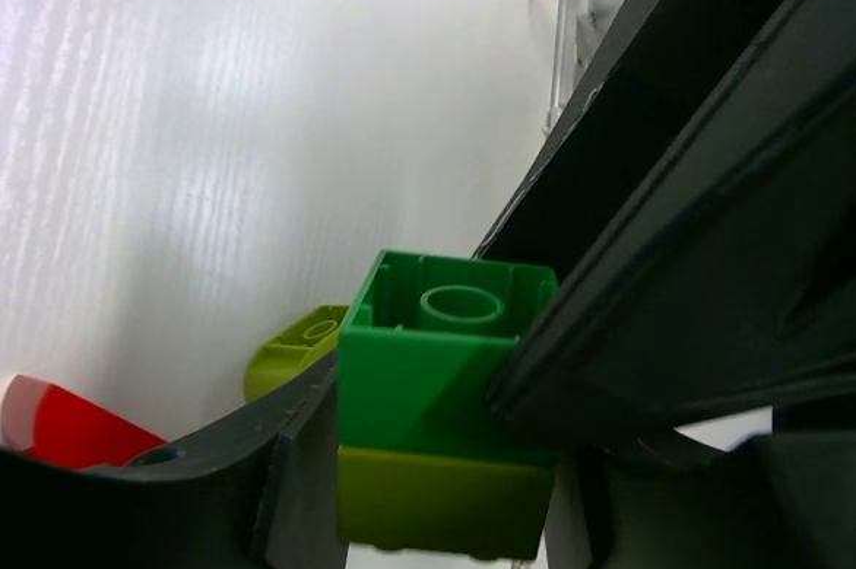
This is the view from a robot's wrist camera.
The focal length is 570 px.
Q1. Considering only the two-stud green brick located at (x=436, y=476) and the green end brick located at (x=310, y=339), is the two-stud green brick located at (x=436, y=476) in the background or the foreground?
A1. The foreground

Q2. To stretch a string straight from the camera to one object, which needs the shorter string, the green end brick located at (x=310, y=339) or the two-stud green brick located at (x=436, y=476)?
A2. The two-stud green brick

